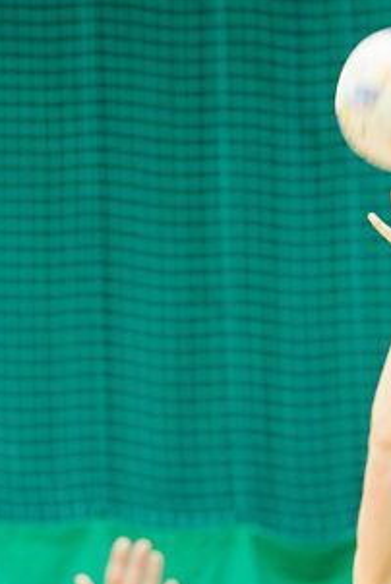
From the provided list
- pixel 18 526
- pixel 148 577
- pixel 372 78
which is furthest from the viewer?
pixel 18 526

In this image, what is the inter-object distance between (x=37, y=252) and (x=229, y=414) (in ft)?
4.59

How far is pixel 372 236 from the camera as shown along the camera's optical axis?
20.2 meters

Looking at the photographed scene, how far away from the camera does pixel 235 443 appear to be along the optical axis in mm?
19535

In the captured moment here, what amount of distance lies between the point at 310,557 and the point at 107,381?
1588 mm

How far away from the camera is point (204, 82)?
2093 cm

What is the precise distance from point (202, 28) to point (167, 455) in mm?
2417

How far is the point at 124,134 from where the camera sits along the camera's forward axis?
20.8 meters

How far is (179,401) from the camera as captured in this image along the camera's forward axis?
2020 centimetres

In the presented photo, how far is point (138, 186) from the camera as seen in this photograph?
20.7 metres

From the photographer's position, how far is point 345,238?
2026 centimetres

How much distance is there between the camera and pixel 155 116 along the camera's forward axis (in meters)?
20.8

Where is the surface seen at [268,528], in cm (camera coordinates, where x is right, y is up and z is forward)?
(36, -116, 1970)

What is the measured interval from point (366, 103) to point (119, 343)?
9.94 m

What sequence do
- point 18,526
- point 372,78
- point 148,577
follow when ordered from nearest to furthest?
point 148,577 → point 372,78 → point 18,526

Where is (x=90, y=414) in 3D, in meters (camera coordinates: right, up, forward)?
(-0.52, -0.61, 20.00)

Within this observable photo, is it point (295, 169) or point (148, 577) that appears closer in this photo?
point (148, 577)

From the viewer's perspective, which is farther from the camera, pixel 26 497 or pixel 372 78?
pixel 26 497

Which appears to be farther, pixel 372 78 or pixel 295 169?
pixel 295 169

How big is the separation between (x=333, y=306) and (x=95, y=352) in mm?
1215

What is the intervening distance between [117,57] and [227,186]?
1.19 meters

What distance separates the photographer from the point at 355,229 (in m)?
20.0

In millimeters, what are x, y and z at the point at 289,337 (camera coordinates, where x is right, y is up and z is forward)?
(469, -227, 20123)
